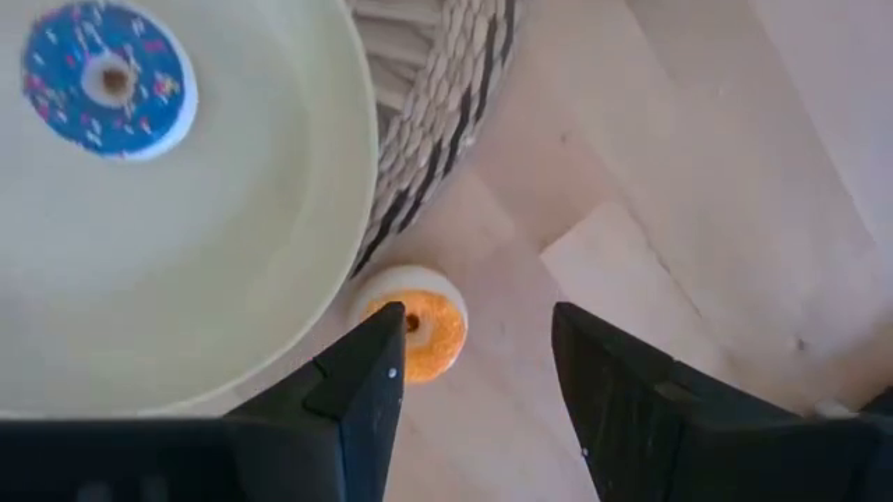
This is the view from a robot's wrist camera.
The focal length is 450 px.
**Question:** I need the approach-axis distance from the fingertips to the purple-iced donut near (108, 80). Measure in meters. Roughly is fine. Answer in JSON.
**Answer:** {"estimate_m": 0.06}

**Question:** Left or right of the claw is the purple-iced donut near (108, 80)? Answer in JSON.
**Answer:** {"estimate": "left"}

